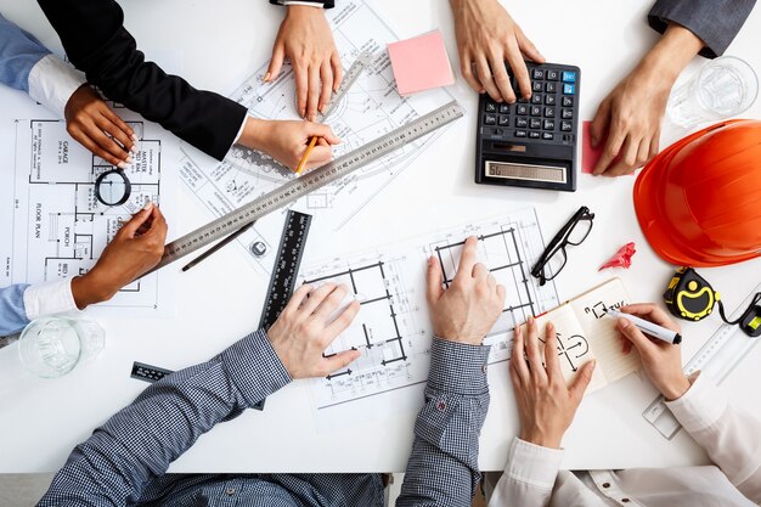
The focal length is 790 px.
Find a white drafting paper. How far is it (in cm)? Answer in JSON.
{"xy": [409, 314], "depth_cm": 103.6}
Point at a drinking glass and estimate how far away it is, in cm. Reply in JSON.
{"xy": [58, 344], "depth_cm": 102.3}
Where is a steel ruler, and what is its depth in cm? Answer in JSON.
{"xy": [310, 181], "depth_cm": 103.9}
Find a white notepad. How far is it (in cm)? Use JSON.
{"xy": [592, 334], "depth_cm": 103.7}
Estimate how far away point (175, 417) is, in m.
0.99
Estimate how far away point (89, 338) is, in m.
1.02
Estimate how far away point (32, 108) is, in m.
1.04
